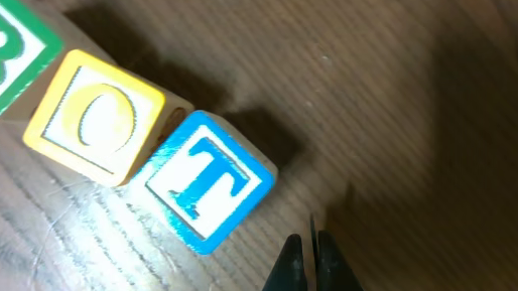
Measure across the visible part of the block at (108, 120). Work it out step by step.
Physical span ≈ 3.0 cm
Endpoints: (81, 173), (132, 75)
Apparent span = √((132 - 81)² + (173 - 75)²) = 110 px
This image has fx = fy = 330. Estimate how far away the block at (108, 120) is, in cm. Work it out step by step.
Distance from the camera = focal length × physical span / apparent span = 330 × 3.0 / 110 = 9.0 cm
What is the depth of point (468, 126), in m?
0.122
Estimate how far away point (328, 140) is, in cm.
12.0
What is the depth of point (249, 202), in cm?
8.9
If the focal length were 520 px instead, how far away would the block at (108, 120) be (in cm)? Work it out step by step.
Distance from the camera = focal length × physical span / apparent span = 520 × 3.0 / 110 = 14.2 cm
